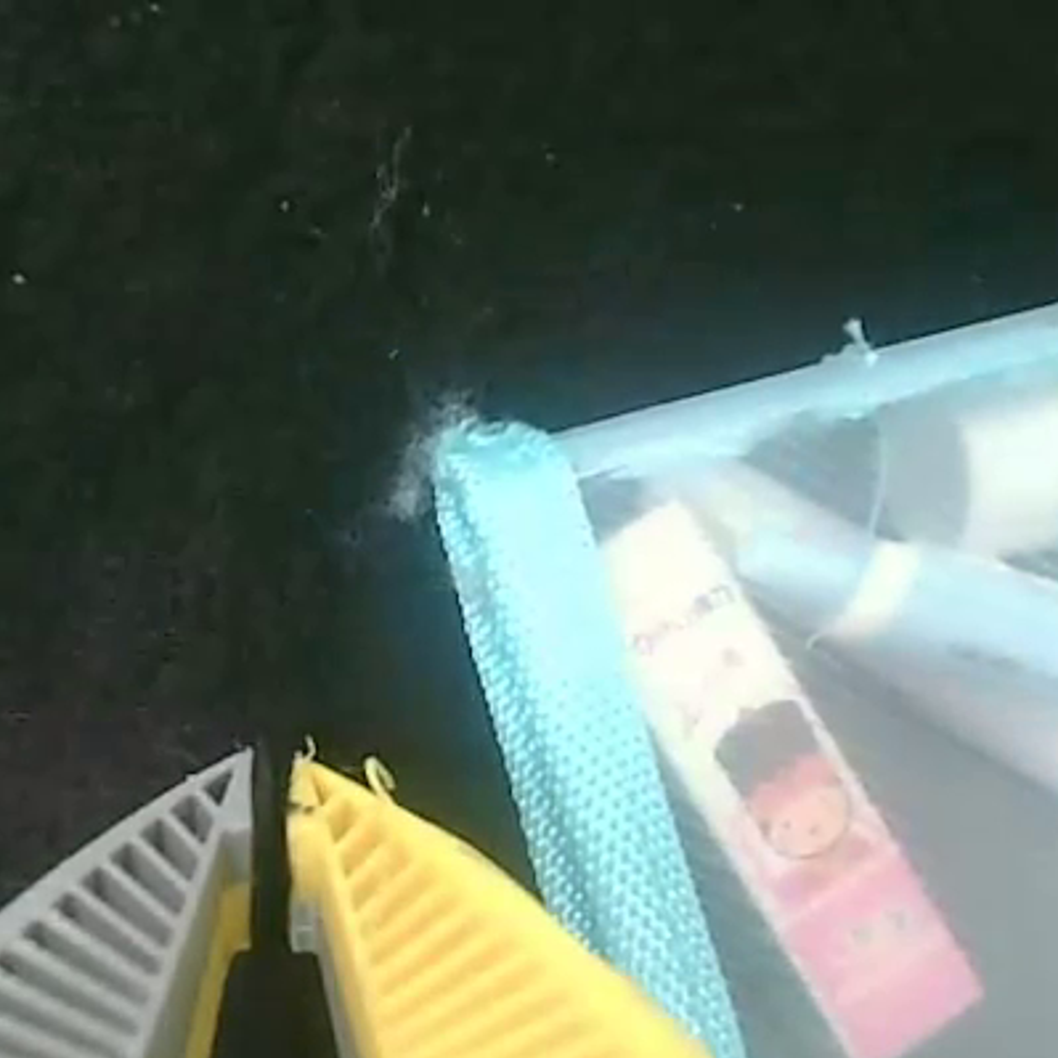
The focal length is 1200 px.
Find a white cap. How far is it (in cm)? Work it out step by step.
Location: (993, 475)
Endpoints: (983, 401), (996, 551)
Size in pixels = √((996 − 983)² + (551 − 401)²) = 151 px
Actual size ≈ 1.7 cm
Distance from the camera = focal length × actual size ÷ size in pixels = 1200 × 1.7 ÷ 151 = 13.5 cm
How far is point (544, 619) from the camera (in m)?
0.119
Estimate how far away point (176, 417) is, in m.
0.136
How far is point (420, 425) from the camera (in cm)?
13.7
